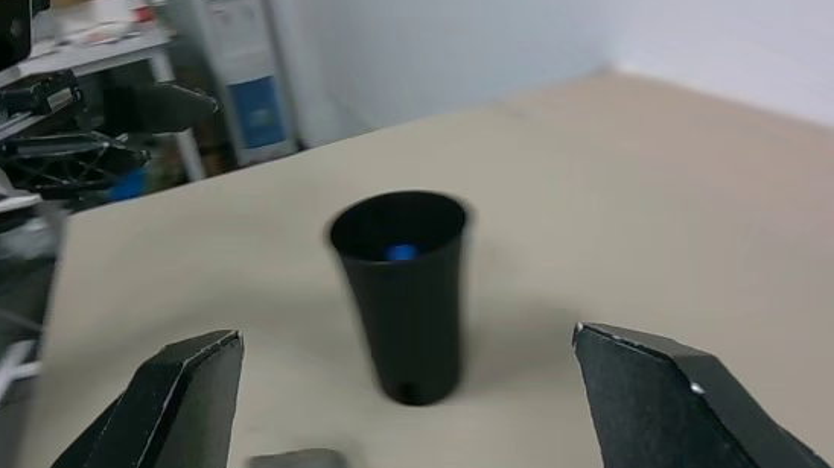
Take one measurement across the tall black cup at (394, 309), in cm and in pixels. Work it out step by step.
Actual size ≈ 12.3 cm
Edge pixels: (390, 397), (400, 192)
Apparent size = sqrt((400 - 390)^2 + (397 - 192)^2) = 205 px
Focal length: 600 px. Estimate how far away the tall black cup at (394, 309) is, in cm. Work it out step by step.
Depth = focal length * actual size / apparent size = 600 * 12.3 / 205 = 36.0 cm
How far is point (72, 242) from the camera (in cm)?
67.7
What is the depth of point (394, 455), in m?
0.33
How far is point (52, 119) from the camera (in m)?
0.34
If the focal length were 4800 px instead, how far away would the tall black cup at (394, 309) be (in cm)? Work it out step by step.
Depth = focal length * actual size / apparent size = 4800 * 12.3 / 205 = 288.0 cm
